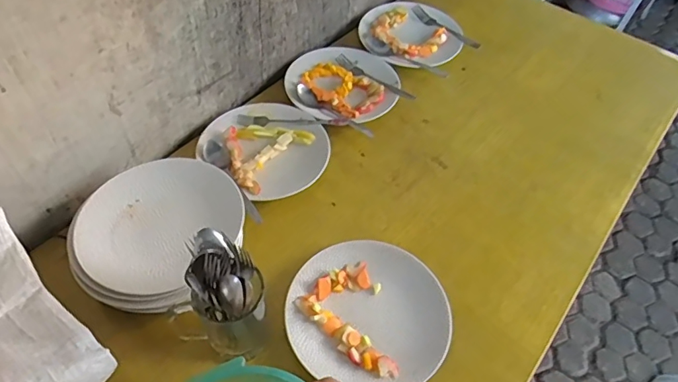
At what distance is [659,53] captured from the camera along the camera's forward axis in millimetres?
1032

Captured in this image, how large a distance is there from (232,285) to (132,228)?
22.3 cm

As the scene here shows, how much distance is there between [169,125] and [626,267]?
1.577 m

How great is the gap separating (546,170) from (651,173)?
1.396m

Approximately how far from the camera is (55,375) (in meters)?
0.450

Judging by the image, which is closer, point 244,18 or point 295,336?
point 295,336

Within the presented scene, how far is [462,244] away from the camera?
27.89 inches

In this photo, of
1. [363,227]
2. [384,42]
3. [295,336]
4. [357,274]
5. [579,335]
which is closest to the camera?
[295,336]

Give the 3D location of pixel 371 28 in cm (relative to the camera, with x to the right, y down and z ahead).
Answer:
(6.4, -32.6, 99.3)

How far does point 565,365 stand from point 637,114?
84.3 centimetres

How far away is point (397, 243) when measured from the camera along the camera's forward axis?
70.3cm

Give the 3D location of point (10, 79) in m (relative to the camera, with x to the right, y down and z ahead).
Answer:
(-0.350, -0.118, 0.524)

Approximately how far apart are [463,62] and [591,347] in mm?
1009

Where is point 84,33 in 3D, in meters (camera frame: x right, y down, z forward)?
(-0.292, -0.181, 0.566)

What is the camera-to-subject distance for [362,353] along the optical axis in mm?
589

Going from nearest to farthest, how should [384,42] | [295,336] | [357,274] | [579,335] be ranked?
[295,336] → [357,274] → [384,42] → [579,335]

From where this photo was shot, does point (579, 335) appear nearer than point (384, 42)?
No

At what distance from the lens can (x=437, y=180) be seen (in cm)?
78.4

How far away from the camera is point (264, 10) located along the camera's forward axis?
794 mm

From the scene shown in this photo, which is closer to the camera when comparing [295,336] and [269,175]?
[295,336]

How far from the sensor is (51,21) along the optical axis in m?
0.523

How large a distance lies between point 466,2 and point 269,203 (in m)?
0.840

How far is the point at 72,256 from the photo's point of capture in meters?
0.587
